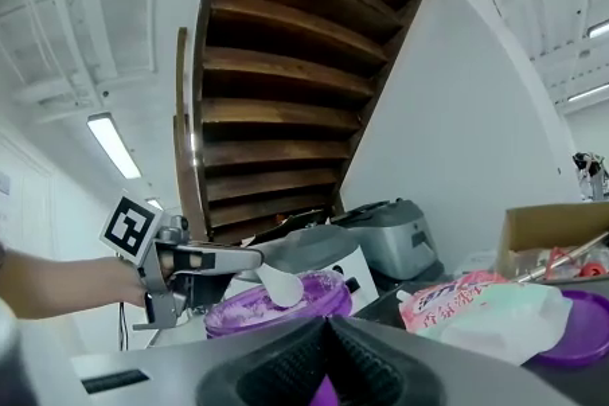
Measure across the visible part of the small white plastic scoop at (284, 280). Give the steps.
Real span ~ 4.6 cm
Endpoints: (267, 291), (296, 274)
Span in the image = sqrt((296 - 267)**2 + (291 - 274)**2) = 34 px
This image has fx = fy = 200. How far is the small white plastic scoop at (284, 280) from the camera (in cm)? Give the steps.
Distance = focal length * real span / span in the image = 200 * 4.6 / 34 = 27.1 cm
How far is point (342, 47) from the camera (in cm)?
102.2
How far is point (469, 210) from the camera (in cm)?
108.7
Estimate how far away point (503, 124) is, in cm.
85.2
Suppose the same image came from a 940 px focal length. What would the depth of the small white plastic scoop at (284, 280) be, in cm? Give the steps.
Distance = focal length * real span / span in the image = 940 * 4.6 / 34 = 127.2 cm
